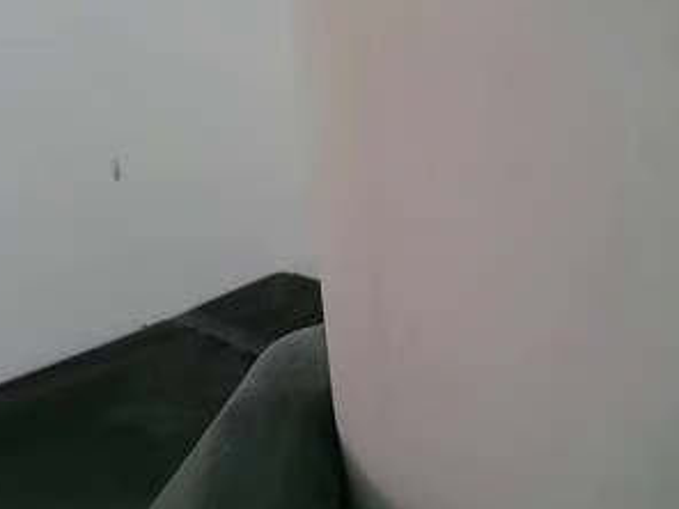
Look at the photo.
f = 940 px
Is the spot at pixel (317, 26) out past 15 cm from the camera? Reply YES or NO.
NO.
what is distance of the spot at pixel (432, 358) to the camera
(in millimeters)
Around 61 mm.
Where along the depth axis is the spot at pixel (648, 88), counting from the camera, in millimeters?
Around 54 mm.
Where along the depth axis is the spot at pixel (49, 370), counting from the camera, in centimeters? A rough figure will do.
Around 57 cm.
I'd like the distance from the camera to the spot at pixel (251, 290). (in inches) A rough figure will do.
Around 27 in.
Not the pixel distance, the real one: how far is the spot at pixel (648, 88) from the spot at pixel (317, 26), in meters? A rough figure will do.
Around 0.02 m.
